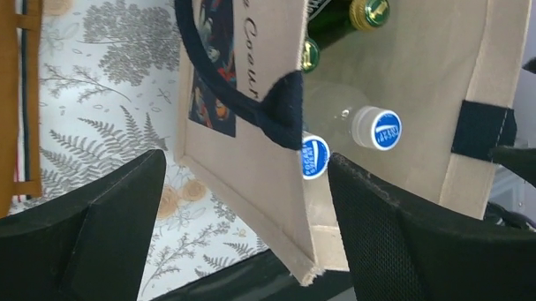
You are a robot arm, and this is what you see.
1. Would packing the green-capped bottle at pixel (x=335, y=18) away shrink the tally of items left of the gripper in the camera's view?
no
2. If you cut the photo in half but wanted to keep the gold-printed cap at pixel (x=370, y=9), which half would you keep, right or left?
right
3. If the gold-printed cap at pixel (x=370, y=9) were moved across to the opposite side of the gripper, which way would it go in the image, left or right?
left
